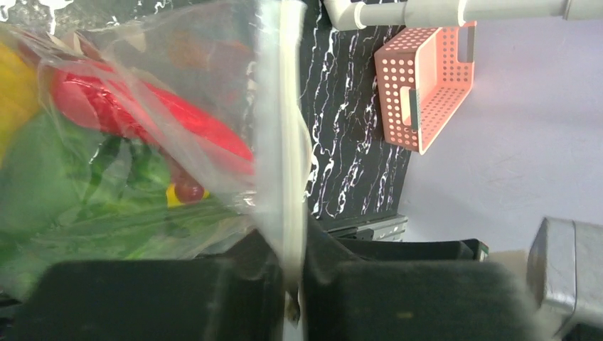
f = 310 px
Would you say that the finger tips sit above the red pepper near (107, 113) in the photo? no
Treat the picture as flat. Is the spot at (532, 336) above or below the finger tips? below
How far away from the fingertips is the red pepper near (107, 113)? 6.4 inches
